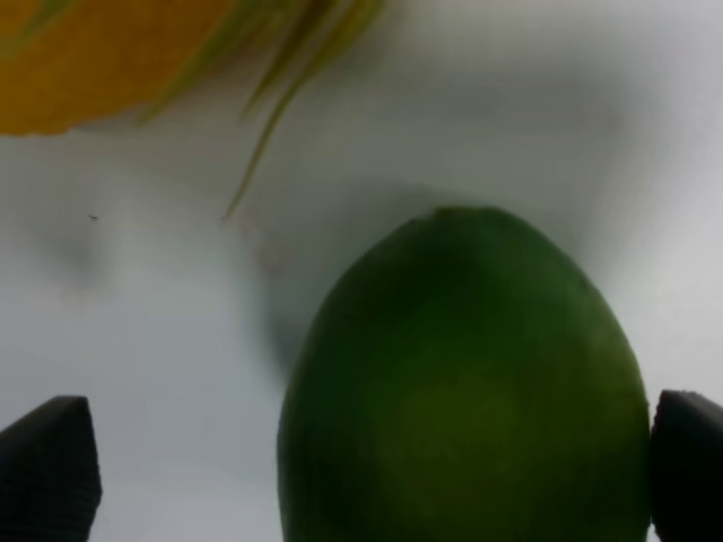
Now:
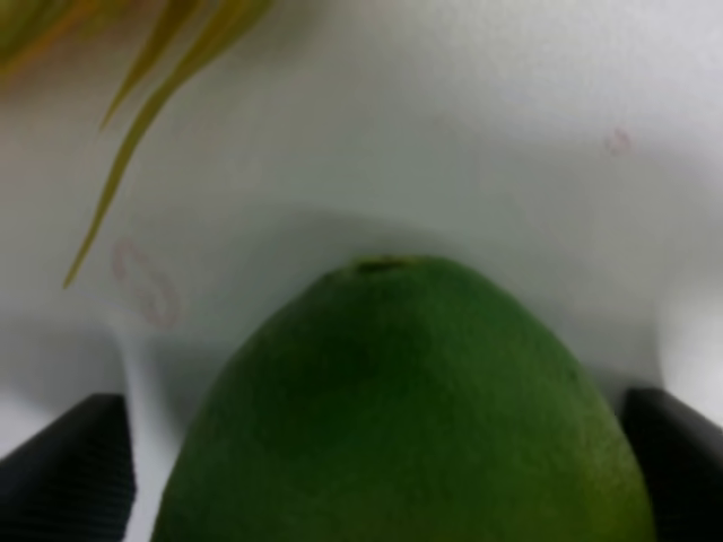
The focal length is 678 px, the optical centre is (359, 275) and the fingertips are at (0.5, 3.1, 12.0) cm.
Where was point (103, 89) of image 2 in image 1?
[241, 93]
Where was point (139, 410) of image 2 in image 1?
[253, 350]
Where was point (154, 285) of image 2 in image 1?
[267, 241]
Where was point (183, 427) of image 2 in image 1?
[289, 364]
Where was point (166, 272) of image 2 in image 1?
[277, 231]
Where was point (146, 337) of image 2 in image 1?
[259, 284]
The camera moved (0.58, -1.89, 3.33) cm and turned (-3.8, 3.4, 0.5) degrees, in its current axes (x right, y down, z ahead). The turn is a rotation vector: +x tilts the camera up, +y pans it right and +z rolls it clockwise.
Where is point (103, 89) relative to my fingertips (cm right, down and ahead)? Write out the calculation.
In image 1: (241, 93)
Lens distortion: small
Corrected for the turn = (241, 93) rotated by (3.8, -3.4, -0.5) degrees = (194, 42)
Shift in x = 194 - 103 = 91 px
Pixels from centre = 194 - 359 = -165 px
Depth = (focal length * move right - pixels from centre * move ahead) / shift = (678 * 0.58 - (-165) * 3.33) / 91 = (393.24 - (-549.45)) / 91 = 942.69 / 91 = 10.4 cm
Right of the camera = (x - centre x) * depth / focal length = (103 - 359) * 10.4 / 678 = -3.9 cm
Down from the camera = (y - centre y) * depth / focal length = (89 - 275) * 10.4 / 678 = -2.9 cm
From the fingertips = (right, down, depth) - fingertips = (-3.9, -2.9, 10.4) - (0.5, 3.1, 12.0) = (-4.4, -6.0, -1.6) cm
Would closing now pinch that exact spot? no
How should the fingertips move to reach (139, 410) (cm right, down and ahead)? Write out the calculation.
In image 1: (253, 350)
Lens distortion: small
Corrected for the turn = (253, 350) rotated by (3.8, -3.4, -0.5) degrees = (212, 306)
Shift in y = 306 - 410 = -104 px
Pixels from centre = 306 - 275 = 31 px
Depth = (focal length * move down - pixels from centre * move ahead) / shift = (678 * (-1.89) - 31 * 3.33) / (-104) = (-1281.42 - 103.23) / (-104) = -1384.65 / (-104) = 13.3 cm
Right of the camera = (x - centre x) * depth / focal length = (139 - 359) * 13.3 / 678 = -4.3 cm
Down from the camera = (y - centre y) * depth / focal length = (410 - 275) * 13.3 / 678 = 2.6 cm
From the fingertips = (right, down, depth) - fingertips = (-4.3, 2.6, 13.3) - (0.5, 3.1, 12.0) = (-4.8, -0.5, 1.3) cm
Would closing now pinch that exact spot? maybe
